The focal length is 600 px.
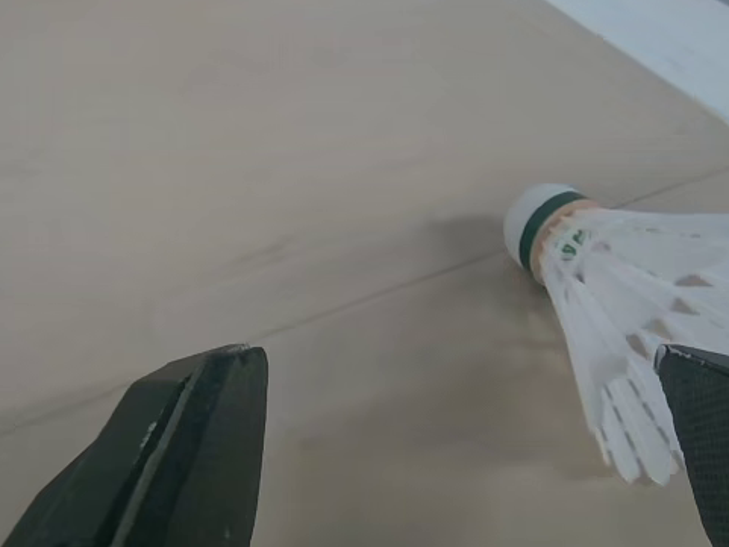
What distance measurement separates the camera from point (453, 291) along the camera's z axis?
6.67 inches

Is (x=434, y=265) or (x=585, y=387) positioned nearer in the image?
(x=585, y=387)

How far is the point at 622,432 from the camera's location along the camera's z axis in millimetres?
120

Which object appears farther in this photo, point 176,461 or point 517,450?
point 517,450

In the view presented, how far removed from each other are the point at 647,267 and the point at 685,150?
111 mm

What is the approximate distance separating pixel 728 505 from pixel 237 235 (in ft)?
0.48

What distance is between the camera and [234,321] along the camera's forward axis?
0.16m

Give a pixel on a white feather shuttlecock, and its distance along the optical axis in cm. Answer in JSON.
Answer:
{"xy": [675, 288], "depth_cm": 14.5}

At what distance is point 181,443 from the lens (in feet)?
0.22

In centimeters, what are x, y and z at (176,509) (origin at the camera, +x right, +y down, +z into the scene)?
(-1.9, 2.4, 6.1)

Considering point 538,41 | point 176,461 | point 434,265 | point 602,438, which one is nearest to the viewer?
point 176,461

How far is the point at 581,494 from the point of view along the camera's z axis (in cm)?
12.2

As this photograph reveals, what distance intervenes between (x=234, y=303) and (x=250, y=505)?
85mm

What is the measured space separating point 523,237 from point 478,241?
3.0 cm

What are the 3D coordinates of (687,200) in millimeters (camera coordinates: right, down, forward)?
(114, -26, 204)

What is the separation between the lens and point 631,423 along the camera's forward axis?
0.12 metres

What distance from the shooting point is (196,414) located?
0.233 ft

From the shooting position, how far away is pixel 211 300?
16.7cm
